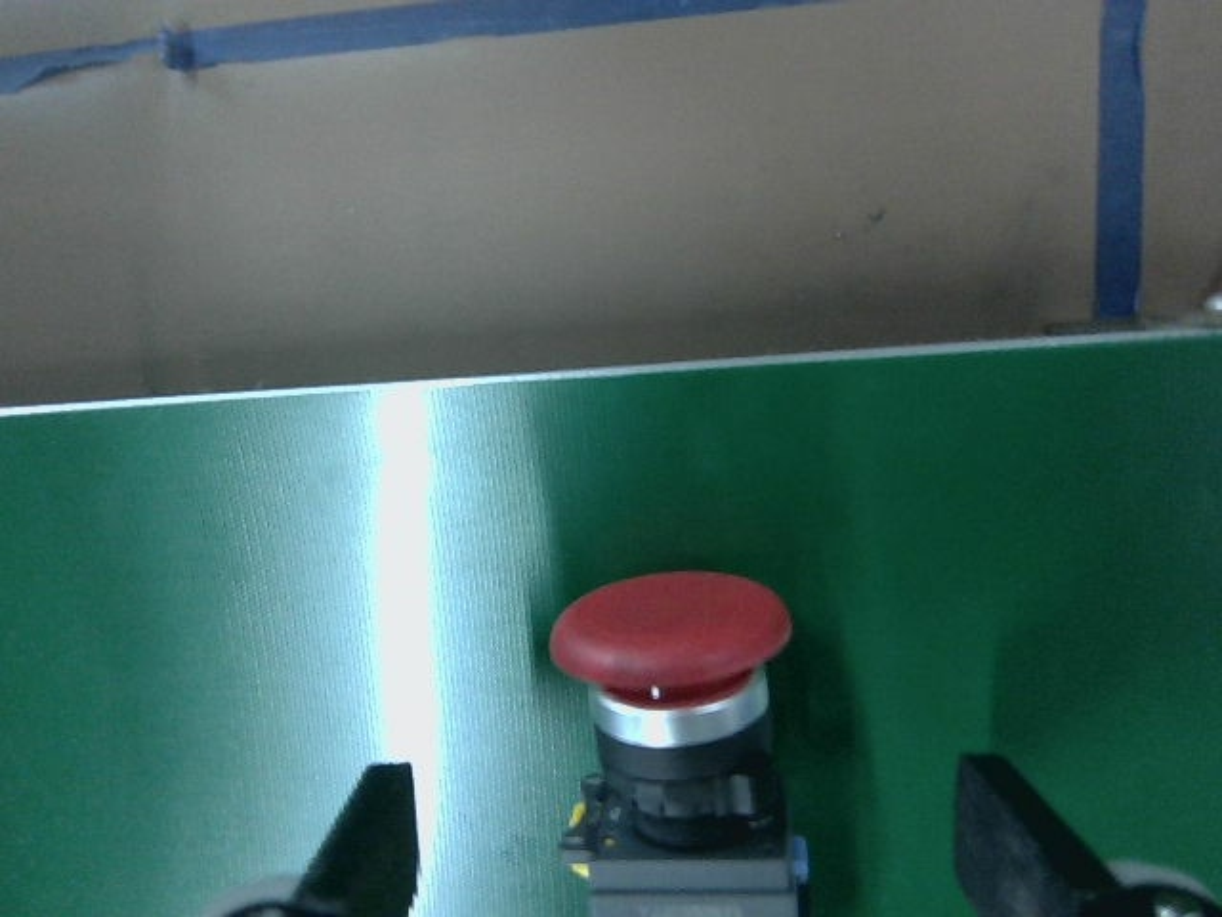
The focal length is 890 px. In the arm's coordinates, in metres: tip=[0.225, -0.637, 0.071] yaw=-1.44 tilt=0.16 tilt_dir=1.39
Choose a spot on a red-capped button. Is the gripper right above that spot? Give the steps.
Red-capped button: at (684, 635)
Going straight down, the gripper lands at: (680, 778)
Error right in the picture ≈ 0.002 m
Error up in the picture ≈ 0.030 m
Picture right, in the arm's axes = (cos(yaw), sin(yaw)) = (cos(-1.44), sin(-1.44)) = (0.130, -0.991)
Picture up, in the arm's axes = (-sin(yaw), cos(yaw)) = (0.991, 0.130)
Move = error right × picture right + error up × picture up = 0.002 × (0.130, -0.991) + 0.030 × (0.991, 0.130) = (0.030, 0.002) m
Goal = tip + move = (0.225, -0.637) + (0.030, 0.002) = (0.255, -0.635) m
Distance to move = √(0.030² + 0.002²) = 0.030 m
Lined up (within 0.02 m)? 0.030 ≥ 0.02, so no
